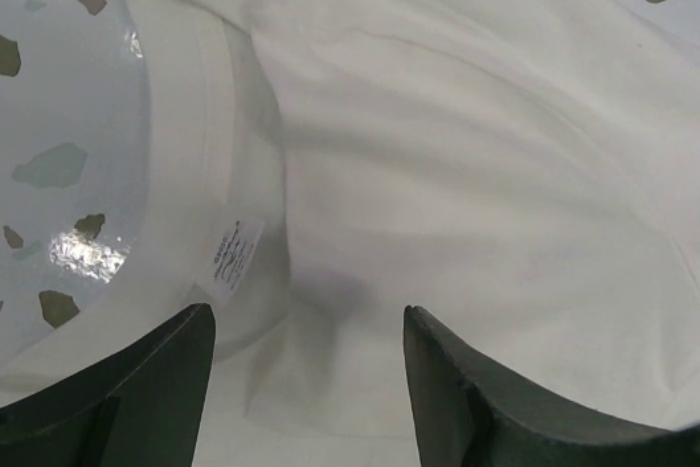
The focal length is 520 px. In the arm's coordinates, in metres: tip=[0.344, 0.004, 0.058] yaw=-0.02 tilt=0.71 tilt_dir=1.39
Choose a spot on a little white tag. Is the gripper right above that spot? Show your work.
Little white tag: pixel (234, 246)
Where the gripper would land: (294, 278)
Gap right in the picture ≈ -0.021 m
Gap up in the picture ≈ 0.013 m
Picture right, in the arm's axes = (cos(yaw), sin(yaw)) = (cos(-0.02), sin(-0.02)) = (1.000, -0.020)
Picture up, in the arm's axes = (-sin(yaw), cos(yaw)) = (0.020, 1.000)
Move = gap right · picture right + gap up · picture up = -0.021 · (1.000, -0.020) + 0.013 · (0.020, 1.000) = (-0.021, 0.013) m
New position = tip + move = (0.344, 0.004) + (-0.021, 0.013) = (0.323, 0.017) m
Distance to move = √((-0.021)² + 0.013²) = 0.025 m
Lined up (within 0.02 m)? 0.025 ≥ 0.02, so no
